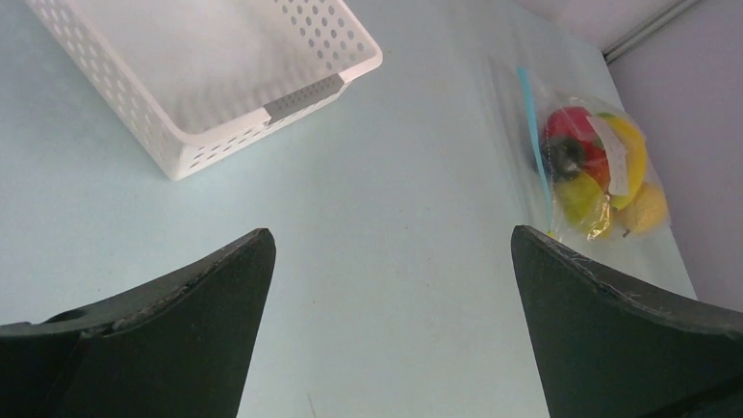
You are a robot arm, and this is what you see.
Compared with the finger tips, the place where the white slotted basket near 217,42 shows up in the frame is higher.
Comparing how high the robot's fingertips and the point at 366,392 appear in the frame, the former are higher.
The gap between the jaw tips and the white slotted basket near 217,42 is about 33 centimetres.
